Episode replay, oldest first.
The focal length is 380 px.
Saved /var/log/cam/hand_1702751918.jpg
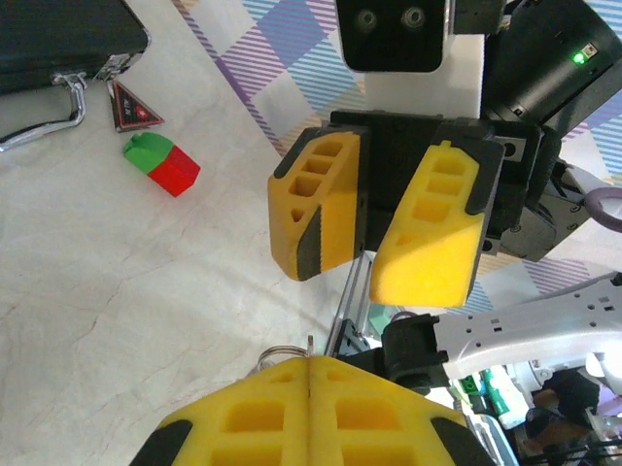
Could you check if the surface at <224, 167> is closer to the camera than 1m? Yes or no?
Yes.
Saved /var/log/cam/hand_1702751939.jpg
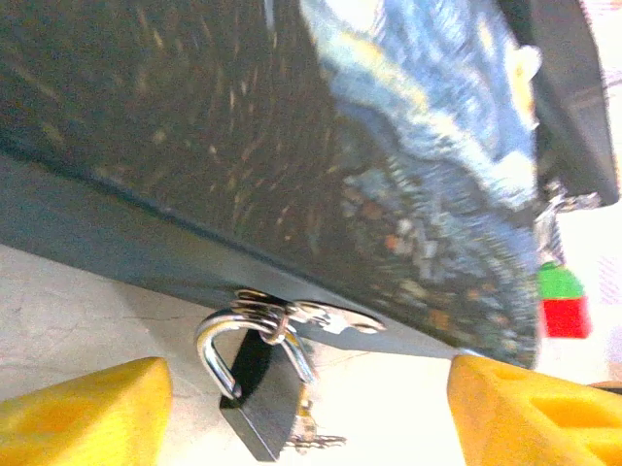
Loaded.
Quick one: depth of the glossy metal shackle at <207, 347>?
0.094m.
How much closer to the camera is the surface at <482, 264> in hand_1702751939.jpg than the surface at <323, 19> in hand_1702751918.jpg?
0.513m.
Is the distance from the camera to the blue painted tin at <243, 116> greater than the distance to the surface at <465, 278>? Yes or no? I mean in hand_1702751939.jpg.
No.
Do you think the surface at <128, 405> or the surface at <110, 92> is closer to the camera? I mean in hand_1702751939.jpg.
The surface at <110, 92>.
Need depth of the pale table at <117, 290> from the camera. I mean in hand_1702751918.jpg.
0.319m.
